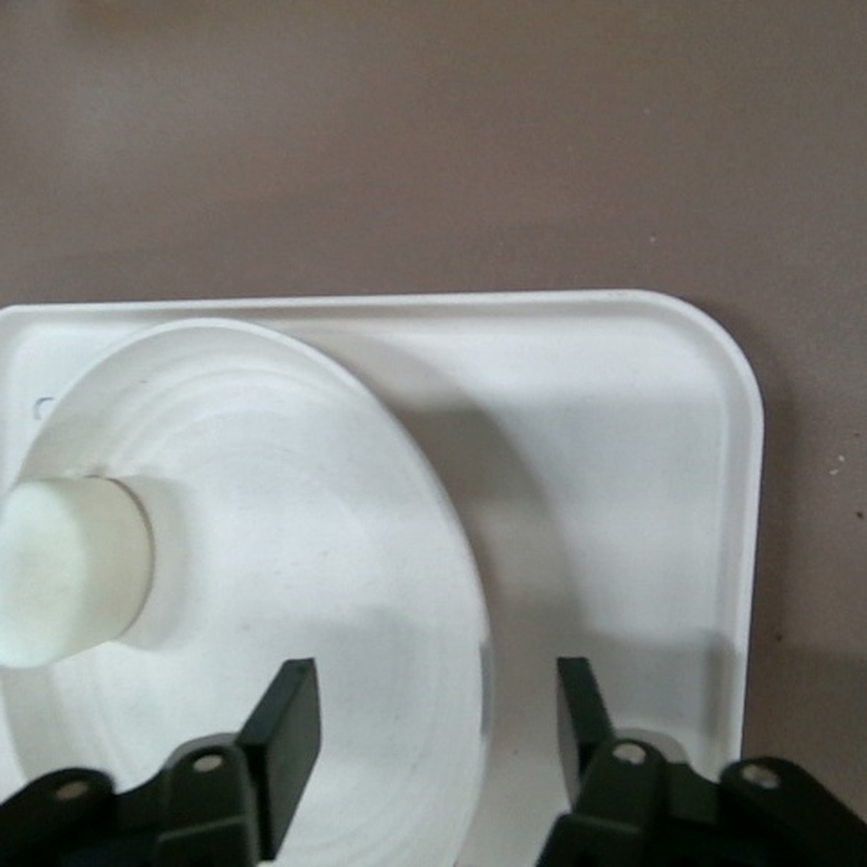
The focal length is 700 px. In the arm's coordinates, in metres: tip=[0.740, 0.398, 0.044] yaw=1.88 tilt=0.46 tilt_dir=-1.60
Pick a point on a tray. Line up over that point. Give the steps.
Tray: at (587, 423)
Spot straight below the gripper: (498, 650)
Offset right in the image ≈ 0.028 m
Offset up in the image ≈ 0.064 m
Image right, in the arm's axes = (cos(yaw), sin(yaw)) = (cos(1.88), sin(1.88)) = (-0.304, 0.953)
Image up, in the arm's axes = (-sin(yaw), cos(yaw)) = (-0.953, -0.304)
Move = offset right × image right + offset up × image up = 0.028 × (-0.304, 0.953) + 0.064 × (-0.953, -0.304) = (-0.070, 0.007) m
New position = tip + move = (0.740, 0.398) + (-0.070, 0.007) = (0.670, 0.405) m
Distance to move = √((-0.070)² + 0.007²) = 0.070 m
Already lined up (within 0.02 m)? 0.070 ≥ 0.02, so no
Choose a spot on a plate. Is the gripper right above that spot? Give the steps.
Plate: at (309, 540)
Spot straight below the gripper: (498, 650)
Offset right in the image ≈ -0.065 m
Offset up in the image ≈ 0.029 m
Image right, in the arm's axes = (cos(yaw), sin(yaw)) = (cos(1.88), sin(1.88)) = (-0.304, 0.953)
Image up, in the arm's axes = (-sin(yaw), cos(yaw)) = (-0.953, -0.304)
Move = offset right × image right + offset up × image up = -0.065 × (-0.304, 0.953) + 0.029 × (-0.953, -0.304) = (-0.008, -0.071) m
New position = tip + move = (0.740, 0.398) + (-0.008, -0.071) = (0.732, 0.327) m
Distance to move = √((-0.008)² + (-0.071)²) = 0.071 m
Lined up (within 0.02 m)? 0.071 ≥ 0.02, so no
